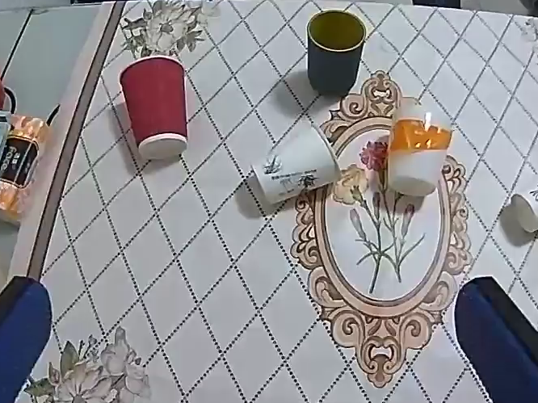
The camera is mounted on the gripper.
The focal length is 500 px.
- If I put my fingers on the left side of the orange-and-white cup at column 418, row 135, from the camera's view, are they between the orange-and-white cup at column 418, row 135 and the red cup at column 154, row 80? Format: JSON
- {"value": "yes"}
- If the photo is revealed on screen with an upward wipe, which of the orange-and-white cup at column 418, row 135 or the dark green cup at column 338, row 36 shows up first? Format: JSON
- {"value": "the orange-and-white cup"}
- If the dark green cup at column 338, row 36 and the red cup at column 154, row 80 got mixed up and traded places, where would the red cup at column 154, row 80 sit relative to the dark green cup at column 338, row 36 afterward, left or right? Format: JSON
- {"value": "right"}
